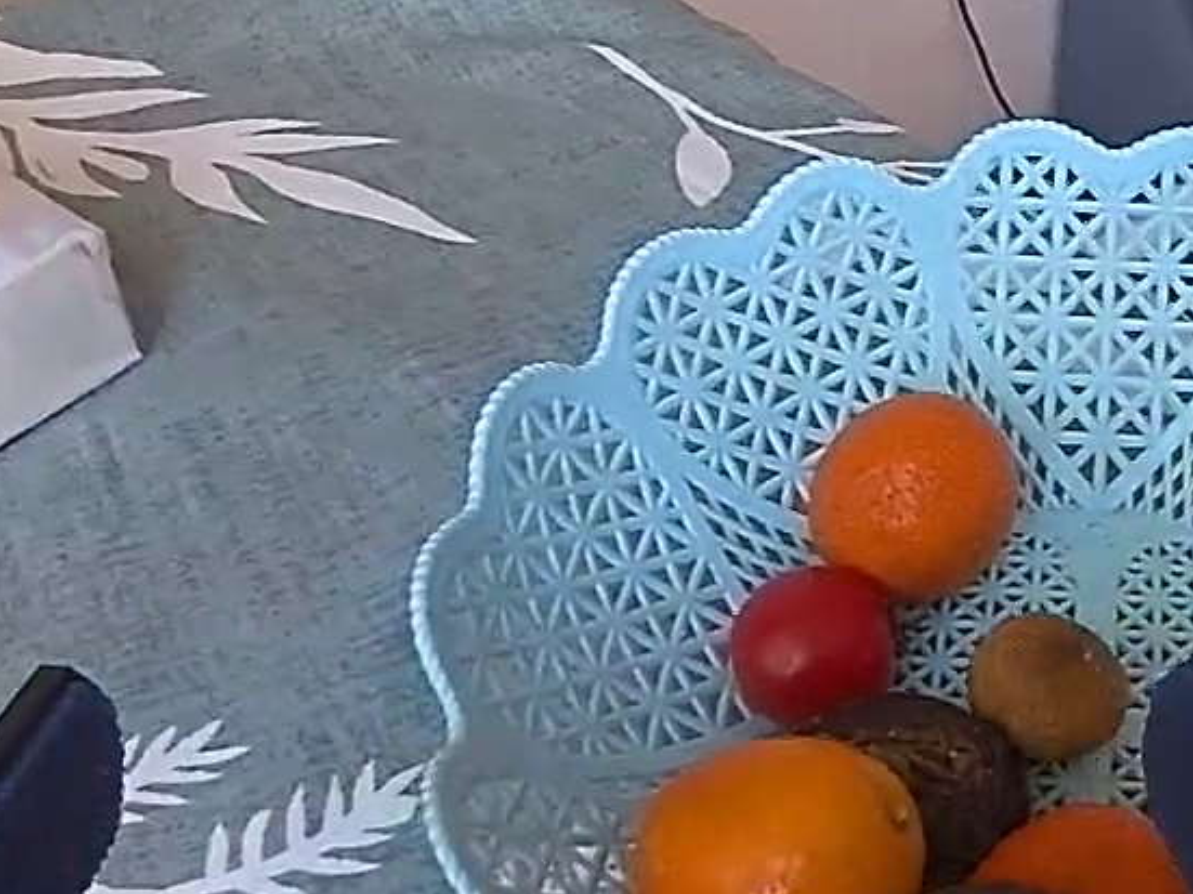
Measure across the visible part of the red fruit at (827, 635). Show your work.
True span ≈ 3.0 cm
Edge pixels: (734, 683), (893, 603)
Apparent span = √((893 − 734)² + (683 − 603)²) = 178 px
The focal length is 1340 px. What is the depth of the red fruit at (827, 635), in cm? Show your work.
Distance = focal length × true span ÷ apparent span = 1340 × 3.0 ÷ 178 = 22.6 cm
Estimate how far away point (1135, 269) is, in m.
0.263
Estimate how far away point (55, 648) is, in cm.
24.9
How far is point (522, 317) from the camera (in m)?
0.335
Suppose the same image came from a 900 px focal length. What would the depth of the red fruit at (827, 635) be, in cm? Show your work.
Distance = focal length × true span ÷ apparent span = 900 × 3.0 ÷ 178 = 15.2 cm
